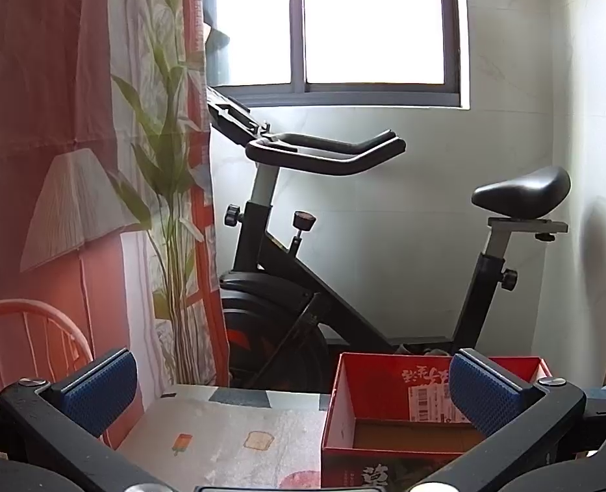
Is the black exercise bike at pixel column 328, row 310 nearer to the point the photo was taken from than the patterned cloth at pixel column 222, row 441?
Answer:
No.
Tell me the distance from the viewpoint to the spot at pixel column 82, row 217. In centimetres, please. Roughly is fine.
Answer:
~57 cm.
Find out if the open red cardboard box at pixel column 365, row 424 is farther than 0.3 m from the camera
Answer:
Yes.
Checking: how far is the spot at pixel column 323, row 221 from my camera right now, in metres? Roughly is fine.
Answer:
~1.45 m.
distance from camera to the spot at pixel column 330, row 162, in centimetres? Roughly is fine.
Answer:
~91 cm.
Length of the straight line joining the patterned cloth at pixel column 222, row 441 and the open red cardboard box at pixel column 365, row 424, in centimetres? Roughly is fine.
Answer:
~22 cm.
